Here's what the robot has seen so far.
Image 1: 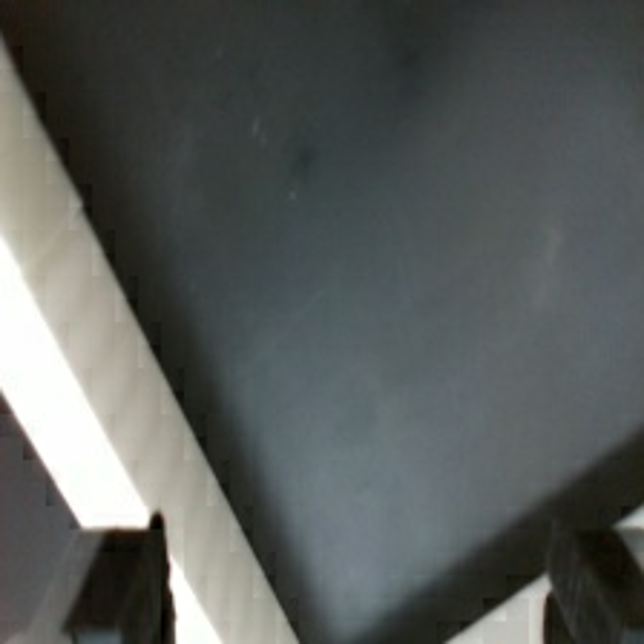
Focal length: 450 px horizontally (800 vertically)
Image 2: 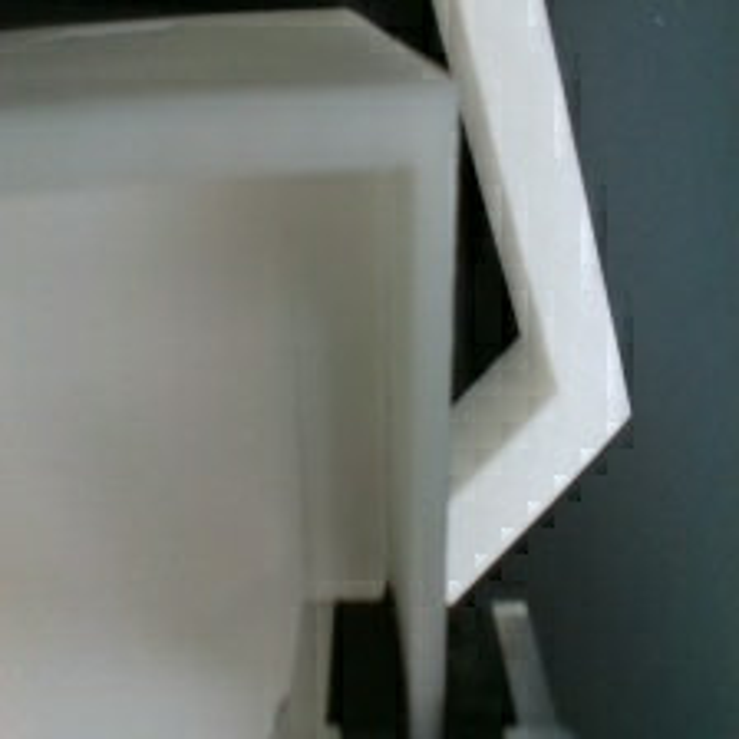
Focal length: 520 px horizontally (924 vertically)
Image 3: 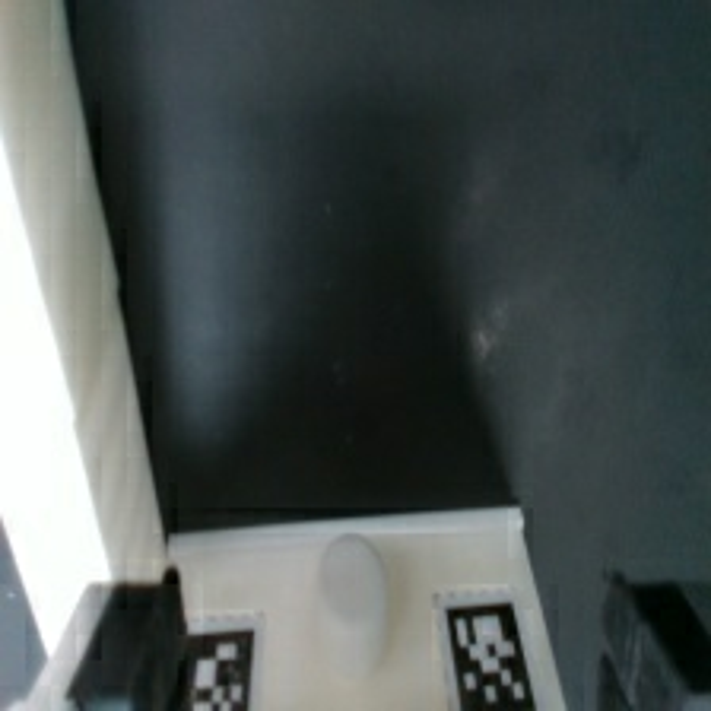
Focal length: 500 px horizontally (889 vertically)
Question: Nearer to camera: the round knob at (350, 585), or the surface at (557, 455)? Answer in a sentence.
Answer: That would be the round knob at (350, 585).

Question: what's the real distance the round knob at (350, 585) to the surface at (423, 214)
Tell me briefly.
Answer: Looks like 2.3 inches.

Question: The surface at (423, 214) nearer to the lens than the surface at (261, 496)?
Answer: yes

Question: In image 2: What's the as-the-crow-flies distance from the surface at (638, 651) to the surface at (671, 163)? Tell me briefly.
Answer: ~4.7 inches

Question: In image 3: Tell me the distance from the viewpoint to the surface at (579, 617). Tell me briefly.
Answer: 7.3 inches or so.

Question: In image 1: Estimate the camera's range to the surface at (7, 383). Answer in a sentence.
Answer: The camera is 5.0 inches from the surface at (7, 383).

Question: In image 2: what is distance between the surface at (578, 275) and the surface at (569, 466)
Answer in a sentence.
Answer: It comes to 1.5 inches.

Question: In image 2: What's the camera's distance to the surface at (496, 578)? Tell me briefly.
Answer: 8.3 inches or so.

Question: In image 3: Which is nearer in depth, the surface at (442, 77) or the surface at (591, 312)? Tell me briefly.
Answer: Closer: the surface at (442, 77)

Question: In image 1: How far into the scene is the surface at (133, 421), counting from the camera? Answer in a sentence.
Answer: It's about 5.6 inches away.

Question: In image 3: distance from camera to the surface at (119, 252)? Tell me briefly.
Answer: Close to 4.9 inches.

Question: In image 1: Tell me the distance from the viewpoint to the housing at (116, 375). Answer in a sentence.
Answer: The housing at (116, 375) sits about 5.5 inches away.

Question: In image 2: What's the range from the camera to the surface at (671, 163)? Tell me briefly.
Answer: Estimated at 7.4 inches.

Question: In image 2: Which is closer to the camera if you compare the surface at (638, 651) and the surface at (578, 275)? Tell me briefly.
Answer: The surface at (578, 275), it seems.

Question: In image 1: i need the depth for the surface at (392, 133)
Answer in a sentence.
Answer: Its depth is about 5.3 inches.

